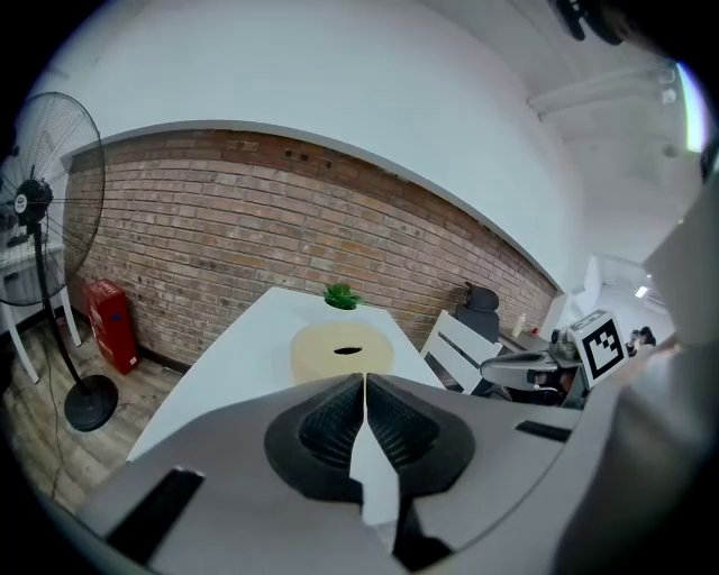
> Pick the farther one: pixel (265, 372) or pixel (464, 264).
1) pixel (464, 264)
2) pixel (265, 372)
1)
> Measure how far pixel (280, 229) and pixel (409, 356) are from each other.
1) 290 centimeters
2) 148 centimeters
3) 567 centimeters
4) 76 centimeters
4)
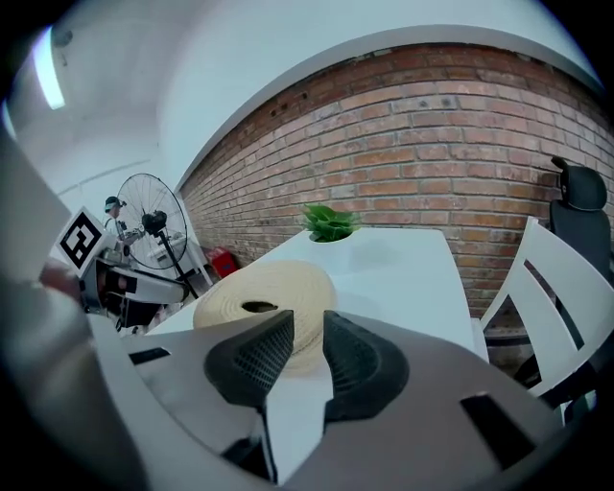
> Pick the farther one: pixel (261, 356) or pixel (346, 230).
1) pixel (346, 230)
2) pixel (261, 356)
1)
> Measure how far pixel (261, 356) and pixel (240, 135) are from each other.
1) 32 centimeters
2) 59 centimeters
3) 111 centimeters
3)
